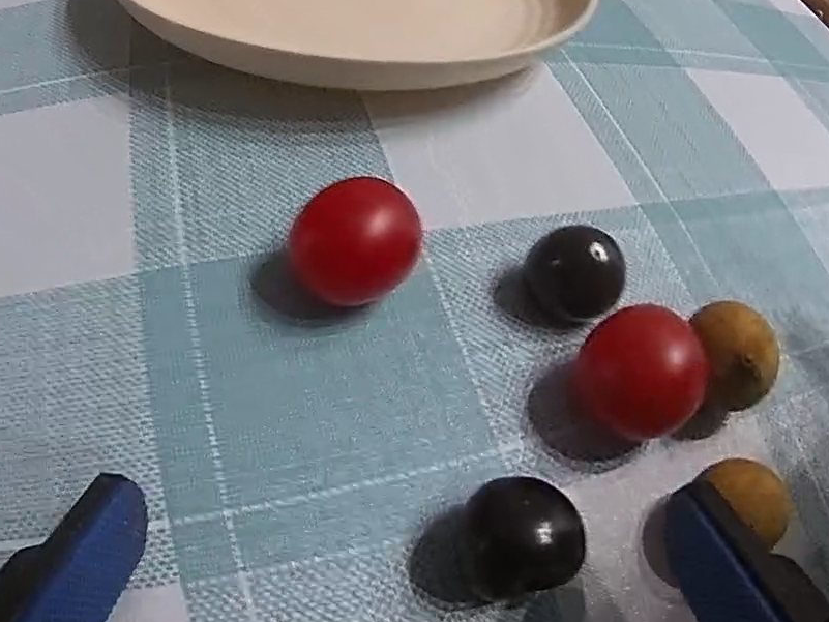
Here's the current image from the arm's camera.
(1) Would carrying the red cherry tomato located at column 353, row 245 to the plate located at column 462, row 2 move it farther from the camera or closer to the camera?
Solution: farther
(2) quick one: does the red cherry tomato located at column 353, row 245 move right or left to get to the dark fruit located at column 525, row 535?
Solution: right
(3) Is the red cherry tomato located at column 353, row 245 too wide to fit between gripper fingers that open to 0.7 inches? (Y/N)
Solution: Y.
(4) Moving the dark fruit located at column 525, row 535 so it sits at the plate located at column 462, row 2: farther from the camera, or closer to the camera?
Solution: farther
(5) The direction from the dark fruit located at column 525, row 535 to the red cherry tomato located at column 353, row 245 in the image: down or up?
Solution: up
(6) Direction in the image for moving the plate located at column 462, row 2 to the red cherry tomato located at column 353, row 245? Answer up or down.
Solution: down
